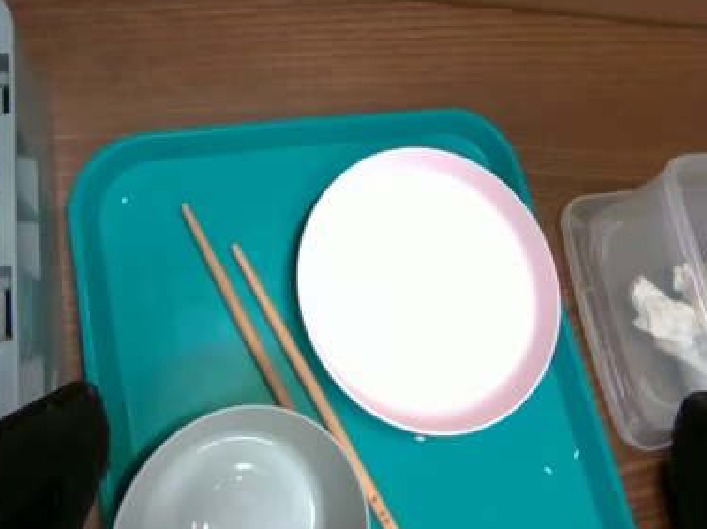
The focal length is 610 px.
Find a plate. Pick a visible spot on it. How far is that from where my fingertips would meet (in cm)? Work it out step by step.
Where the fingertips would meet: at (387, 416), depth ≈ 9.5 cm
Plate: at (426, 276), depth ≈ 41.1 cm
Forward = object depth - fingertip depth = 41.1 - 9.5 = 31.6 cm
Right of the fingertips ≈ 2.3 cm
Down from the fingertips ≈ 1.8 cm
Straight-line distance = sqrt(forward^2 + right^2 + down^2) = sqrt(31.6^2 + 2.3^2 + 1.8^2) = 31.7 cm
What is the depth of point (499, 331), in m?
0.416
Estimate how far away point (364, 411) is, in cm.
36.7
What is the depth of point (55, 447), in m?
0.081
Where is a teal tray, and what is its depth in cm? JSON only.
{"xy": [518, 479], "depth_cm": 39.1}
